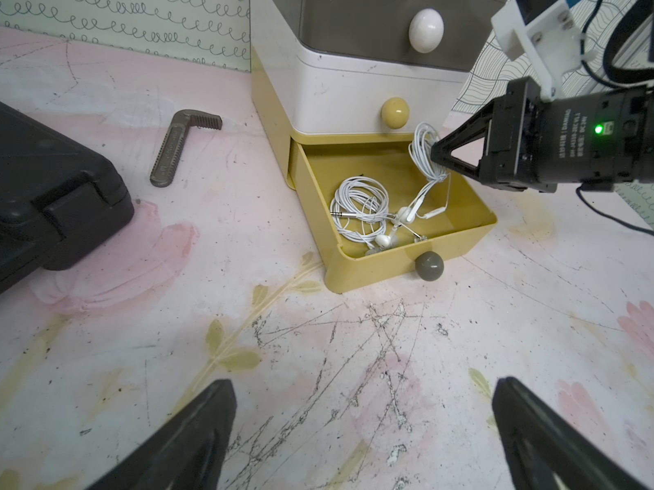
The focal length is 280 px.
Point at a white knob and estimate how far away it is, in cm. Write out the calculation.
Pixel: (425, 33)
Opposite edges: (410, 22), (441, 38)
Apparent span = √((441 − 410)² + (38 − 22)²) = 35 px
Physical span ≈ 2.8 cm
Depth = focal length × physical span / apparent span = 280 × 2.8 / 35 = 22.4 cm
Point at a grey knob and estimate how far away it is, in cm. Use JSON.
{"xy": [431, 261], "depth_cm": 27.3}
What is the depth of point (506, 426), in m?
0.090
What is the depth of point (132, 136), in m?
0.306
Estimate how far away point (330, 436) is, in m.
0.198
